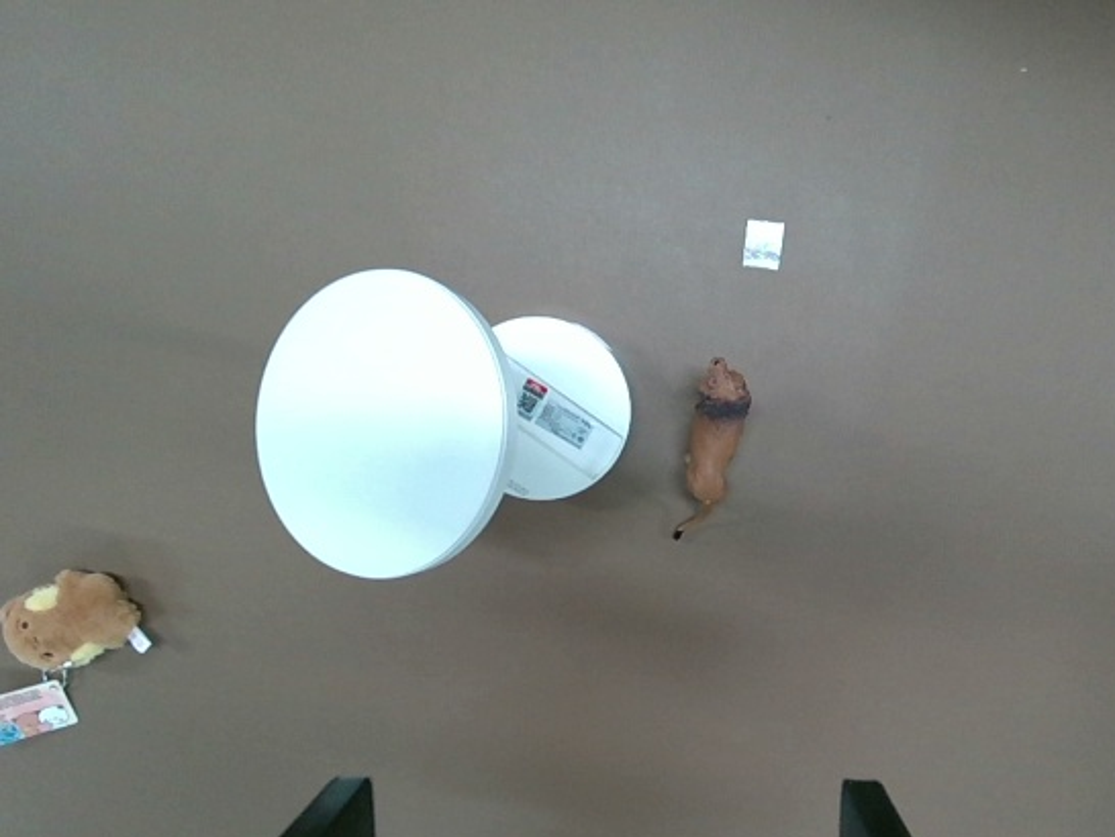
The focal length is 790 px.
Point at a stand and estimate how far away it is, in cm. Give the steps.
Position in the image: (391, 421)
Endpoints: (364, 273), (489, 520)
Size in pixels = sqrt((489 - 364)^2 + (520 - 273)^2) = 277 px
Actual size: about 10.1 cm
Distance = focal length * actual size / size in pixels = 790 * 10.1 / 277 = 28.8 cm
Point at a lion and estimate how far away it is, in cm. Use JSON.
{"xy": [713, 444], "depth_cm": 48.6}
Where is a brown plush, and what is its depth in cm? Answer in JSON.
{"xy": [68, 619], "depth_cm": 53.6}
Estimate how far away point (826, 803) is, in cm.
59.8
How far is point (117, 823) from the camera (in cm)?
60.1
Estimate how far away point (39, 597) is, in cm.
53.5
